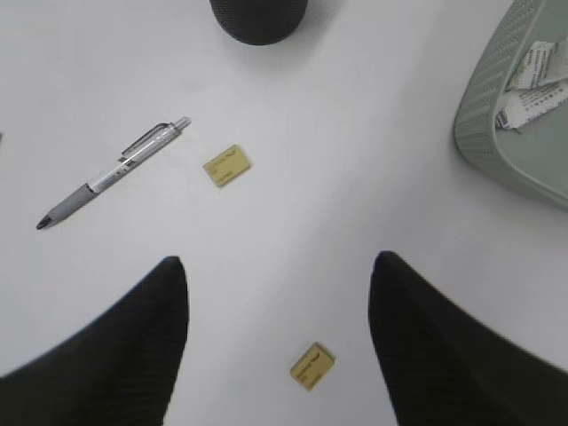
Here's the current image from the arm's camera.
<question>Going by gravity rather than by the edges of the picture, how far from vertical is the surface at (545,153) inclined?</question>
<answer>89°</answer>
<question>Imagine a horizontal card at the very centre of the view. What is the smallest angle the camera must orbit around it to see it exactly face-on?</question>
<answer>6°</answer>
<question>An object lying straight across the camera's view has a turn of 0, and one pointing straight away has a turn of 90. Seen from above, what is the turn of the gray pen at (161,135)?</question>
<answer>36°</answer>
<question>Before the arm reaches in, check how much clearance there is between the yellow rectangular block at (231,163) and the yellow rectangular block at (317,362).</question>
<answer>0.15 meters</answer>
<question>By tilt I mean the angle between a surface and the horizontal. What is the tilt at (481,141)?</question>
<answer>82°</answer>
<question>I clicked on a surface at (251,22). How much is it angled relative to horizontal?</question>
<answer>84°</answer>
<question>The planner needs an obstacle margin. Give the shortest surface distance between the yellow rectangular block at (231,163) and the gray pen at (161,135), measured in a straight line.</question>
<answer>0.03 meters</answer>
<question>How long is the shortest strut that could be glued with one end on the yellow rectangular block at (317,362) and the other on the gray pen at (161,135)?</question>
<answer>0.20 meters</answer>
